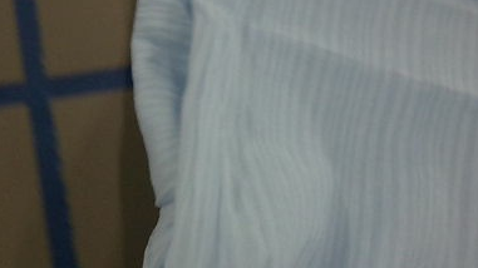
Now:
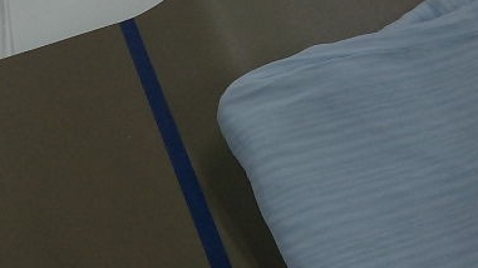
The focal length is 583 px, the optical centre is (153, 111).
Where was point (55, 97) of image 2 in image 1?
out of view
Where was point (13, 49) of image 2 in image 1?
out of view
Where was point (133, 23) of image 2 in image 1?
out of view
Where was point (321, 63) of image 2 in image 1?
out of view
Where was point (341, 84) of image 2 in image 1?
out of view
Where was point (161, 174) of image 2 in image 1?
out of view
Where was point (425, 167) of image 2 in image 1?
out of view
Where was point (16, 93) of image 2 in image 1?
out of view
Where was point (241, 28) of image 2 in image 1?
out of view
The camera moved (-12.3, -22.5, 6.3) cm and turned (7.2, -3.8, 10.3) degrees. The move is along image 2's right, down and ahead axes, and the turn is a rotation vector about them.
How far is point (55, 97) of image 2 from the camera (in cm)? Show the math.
Match in image 1: out of view, so can't triangulate
Depth ≈ 35.6 cm
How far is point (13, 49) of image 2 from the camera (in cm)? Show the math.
Match in image 1: out of view, so can't triangulate
Depth ≈ 51.2 cm
